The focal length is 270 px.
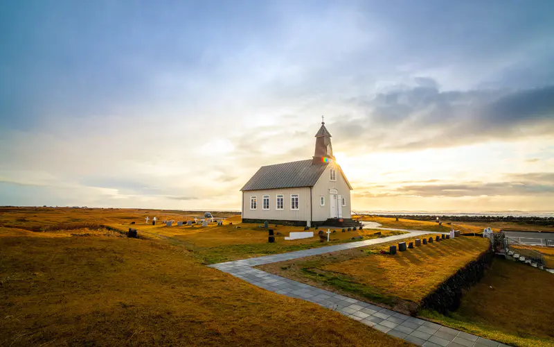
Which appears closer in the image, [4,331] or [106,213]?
[4,331]

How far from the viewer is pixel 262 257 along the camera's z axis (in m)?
13.8

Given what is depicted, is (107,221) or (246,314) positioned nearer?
(246,314)

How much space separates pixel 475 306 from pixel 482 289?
3305mm

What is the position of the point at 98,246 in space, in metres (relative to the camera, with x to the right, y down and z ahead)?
(-7.58, 3.08, 11.36)

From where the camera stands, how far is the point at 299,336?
559 centimetres

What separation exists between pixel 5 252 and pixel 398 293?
13356 millimetres

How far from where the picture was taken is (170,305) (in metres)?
6.71

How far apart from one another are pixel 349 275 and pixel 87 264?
968cm

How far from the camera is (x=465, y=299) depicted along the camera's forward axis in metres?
12.0

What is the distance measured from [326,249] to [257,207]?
19679 mm

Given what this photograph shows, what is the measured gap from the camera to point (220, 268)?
37.7 ft

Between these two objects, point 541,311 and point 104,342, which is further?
point 541,311

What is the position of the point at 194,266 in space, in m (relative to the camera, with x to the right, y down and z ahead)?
(-3.42, 3.85, 11.13)

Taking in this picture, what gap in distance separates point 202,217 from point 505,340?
212ft

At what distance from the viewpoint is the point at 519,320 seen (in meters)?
10.3

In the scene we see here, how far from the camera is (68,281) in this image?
7793 mm

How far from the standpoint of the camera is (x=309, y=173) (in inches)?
1239

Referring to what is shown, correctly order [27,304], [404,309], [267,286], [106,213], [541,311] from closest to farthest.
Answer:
[27,304], [404,309], [267,286], [541,311], [106,213]

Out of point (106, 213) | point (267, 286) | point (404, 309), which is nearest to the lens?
point (404, 309)

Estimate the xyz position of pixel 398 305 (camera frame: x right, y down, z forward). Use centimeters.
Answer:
(362, 391, 795)

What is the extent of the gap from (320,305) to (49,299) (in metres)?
6.88

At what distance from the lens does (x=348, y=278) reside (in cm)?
1031
